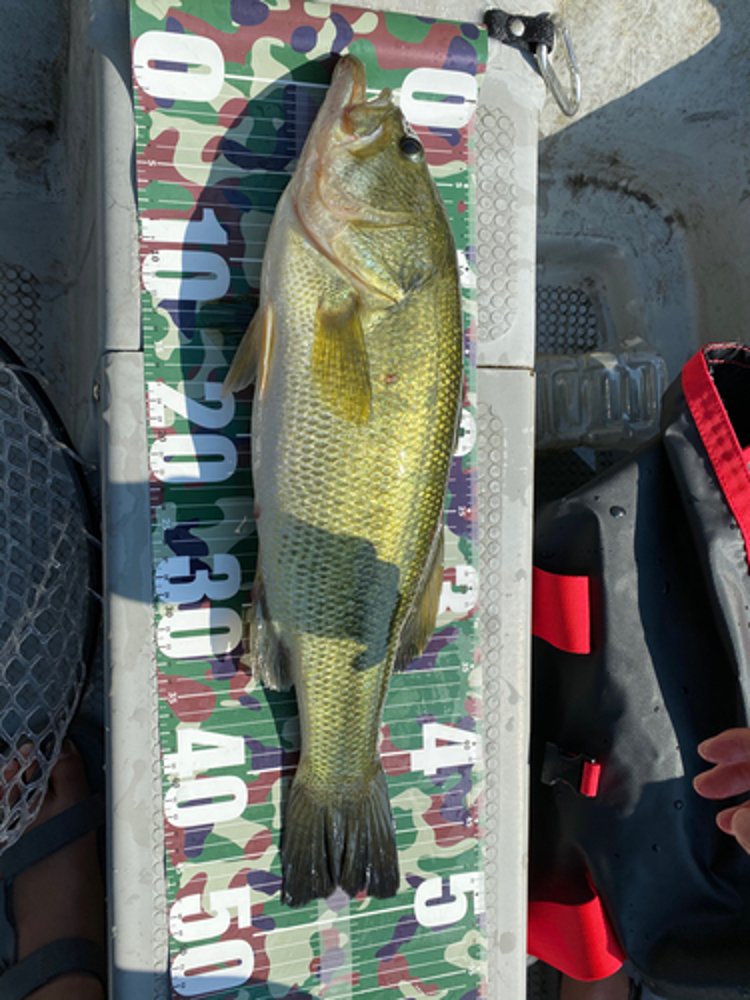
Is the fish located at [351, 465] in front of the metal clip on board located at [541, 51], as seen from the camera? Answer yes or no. yes
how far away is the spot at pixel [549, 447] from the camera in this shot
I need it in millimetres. 729 millimetres
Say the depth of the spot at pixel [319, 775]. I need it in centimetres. 49.5 centimetres
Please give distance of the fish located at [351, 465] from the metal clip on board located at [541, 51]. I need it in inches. 11.5 inches
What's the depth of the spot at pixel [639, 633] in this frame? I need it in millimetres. 536 millimetres
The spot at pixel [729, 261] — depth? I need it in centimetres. 71.0 centimetres
